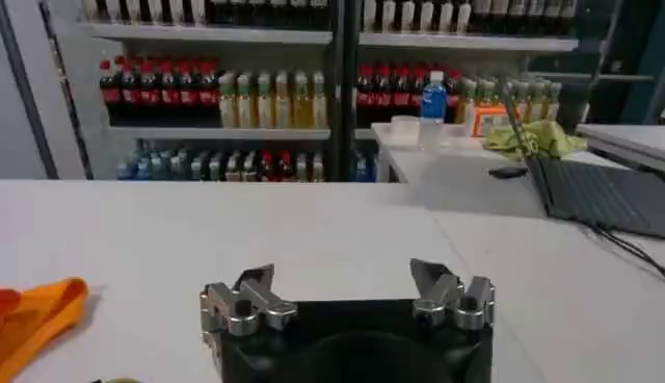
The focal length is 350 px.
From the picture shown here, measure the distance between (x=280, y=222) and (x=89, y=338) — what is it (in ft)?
0.93

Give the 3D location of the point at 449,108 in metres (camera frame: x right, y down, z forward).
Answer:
(0.469, -0.370, 1.427)

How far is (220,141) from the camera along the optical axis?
5.191 ft

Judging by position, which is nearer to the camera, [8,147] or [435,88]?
[435,88]

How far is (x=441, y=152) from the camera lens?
0.94m

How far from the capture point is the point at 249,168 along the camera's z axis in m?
1.42

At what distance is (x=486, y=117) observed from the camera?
107.5 cm

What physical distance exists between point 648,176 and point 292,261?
82.4 centimetres

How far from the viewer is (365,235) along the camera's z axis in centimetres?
51.9

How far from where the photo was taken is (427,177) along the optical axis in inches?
29.68

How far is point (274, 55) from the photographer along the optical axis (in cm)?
157.6

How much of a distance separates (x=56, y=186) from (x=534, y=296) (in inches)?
32.10

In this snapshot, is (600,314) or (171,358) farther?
(600,314)

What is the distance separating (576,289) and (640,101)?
2.73 m

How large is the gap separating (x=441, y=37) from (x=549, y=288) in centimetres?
115.5

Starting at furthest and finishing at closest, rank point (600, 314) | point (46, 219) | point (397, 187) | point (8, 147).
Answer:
point (8, 147) → point (397, 187) → point (46, 219) → point (600, 314)

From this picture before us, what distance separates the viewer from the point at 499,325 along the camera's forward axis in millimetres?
357

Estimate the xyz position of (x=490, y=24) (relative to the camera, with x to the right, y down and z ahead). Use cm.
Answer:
(61.7, -69.0, 136.1)

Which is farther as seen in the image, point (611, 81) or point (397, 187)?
point (611, 81)

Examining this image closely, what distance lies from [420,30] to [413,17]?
0.186 ft

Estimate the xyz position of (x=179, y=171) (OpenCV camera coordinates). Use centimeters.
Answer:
(-64.3, -10.9, 140.3)

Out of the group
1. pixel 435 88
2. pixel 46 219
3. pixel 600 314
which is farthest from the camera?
pixel 435 88

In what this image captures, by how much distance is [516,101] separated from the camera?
4.714ft
